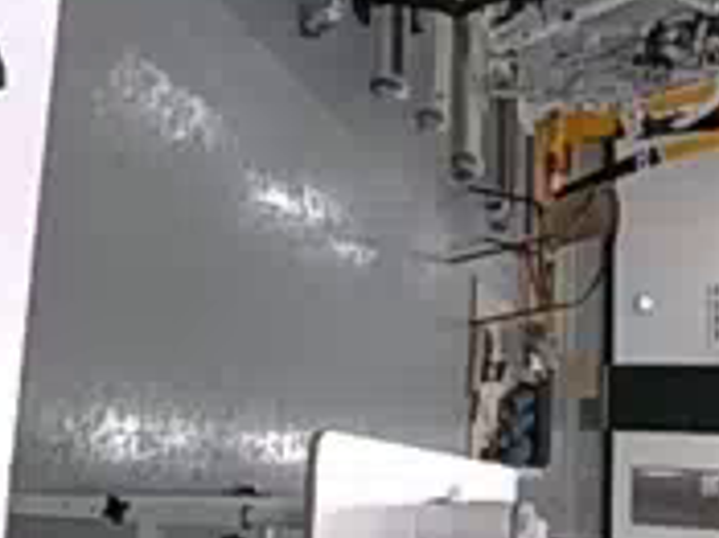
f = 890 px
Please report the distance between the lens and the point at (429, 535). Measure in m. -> 1.44
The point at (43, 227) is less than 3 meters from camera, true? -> Yes
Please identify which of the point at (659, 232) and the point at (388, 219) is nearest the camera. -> point at (388, 219)
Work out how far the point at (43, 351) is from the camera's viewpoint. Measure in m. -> 1.67
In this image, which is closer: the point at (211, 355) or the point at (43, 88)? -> point at (43, 88)
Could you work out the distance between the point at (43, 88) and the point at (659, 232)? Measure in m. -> 8.16
